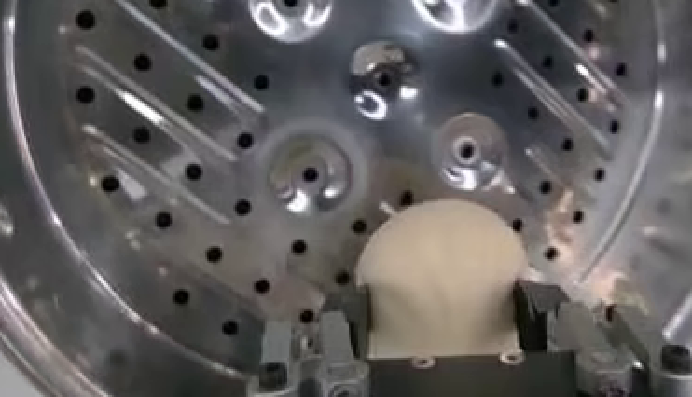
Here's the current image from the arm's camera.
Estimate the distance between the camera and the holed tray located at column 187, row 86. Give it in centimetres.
About 25.4 cm.
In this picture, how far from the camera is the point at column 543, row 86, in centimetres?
About 28.2 cm.
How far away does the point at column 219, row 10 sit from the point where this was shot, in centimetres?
About 24.9 cm.
